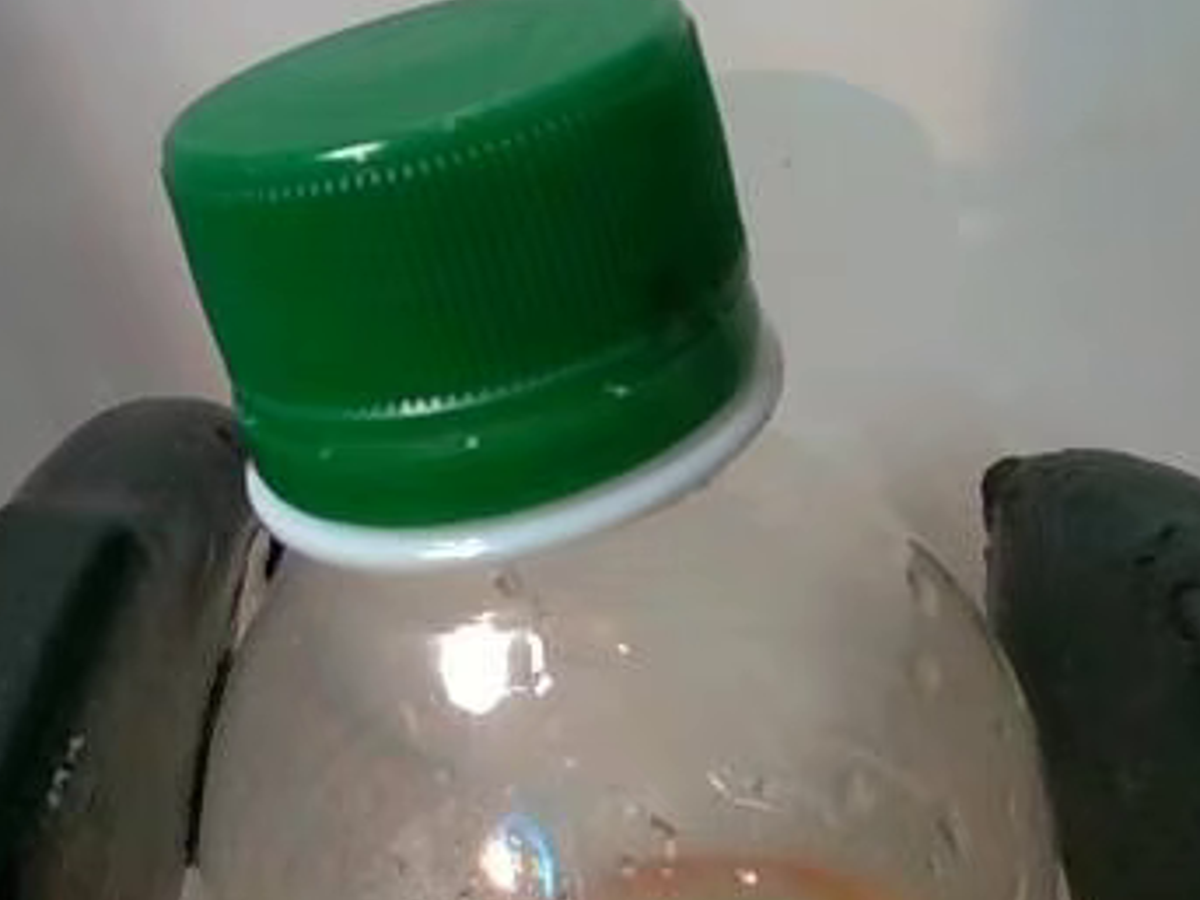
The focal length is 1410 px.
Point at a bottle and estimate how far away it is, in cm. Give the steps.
Position in the image: (631, 845)
Endpoints: (258, 618), (950, 584)
Size in the image = √((950 − 258)² + (618 − 584)²) = 693 px
Actual size ≈ 4.4 cm
Depth = focal length × actual size / size in the image = 1410 × 4.4 / 693 = 9.0 cm
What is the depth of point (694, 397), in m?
0.070
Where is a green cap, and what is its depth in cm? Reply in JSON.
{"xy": [460, 222], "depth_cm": 6.2}
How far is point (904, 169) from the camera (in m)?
0.105
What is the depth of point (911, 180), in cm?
10.5
